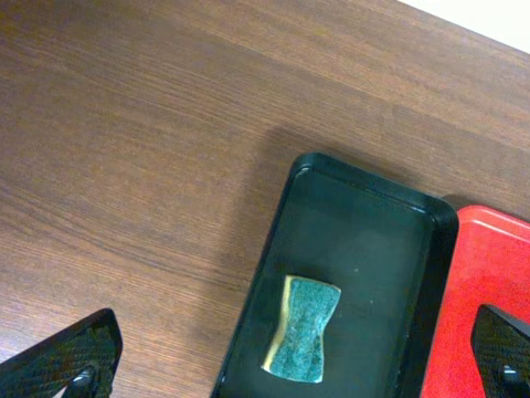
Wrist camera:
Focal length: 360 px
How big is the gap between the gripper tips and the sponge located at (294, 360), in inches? The fingertips are 10.5 inches from the sponge located at (294, 360).
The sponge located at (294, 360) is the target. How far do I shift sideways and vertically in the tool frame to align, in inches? The sideways and vertical offset from the gripper's axis to the sponge located at (294, 360) is 0.2 inches left and 8.3 inches down.
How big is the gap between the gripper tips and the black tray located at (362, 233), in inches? The fingertips are 12.3 inches from the black tray located at (362, 233).
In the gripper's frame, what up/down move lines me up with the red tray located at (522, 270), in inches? For the arm to point straight at the red tray located at (522, 270), its up/down shift in gripper coordinates is 7.5 inches down.
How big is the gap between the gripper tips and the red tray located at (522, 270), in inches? The fingertips are 16.8 inches from the red tray located at (522, 270).
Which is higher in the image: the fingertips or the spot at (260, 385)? In the image, the fingertips appear higher than the spot at (260, 385).
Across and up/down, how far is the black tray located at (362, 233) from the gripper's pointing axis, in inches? The sideways and vertical offset from the gripper's axis to the black tray located at (362, 233) is 2.8 inches right and 5.4 inches down.
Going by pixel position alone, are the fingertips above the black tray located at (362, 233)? No.
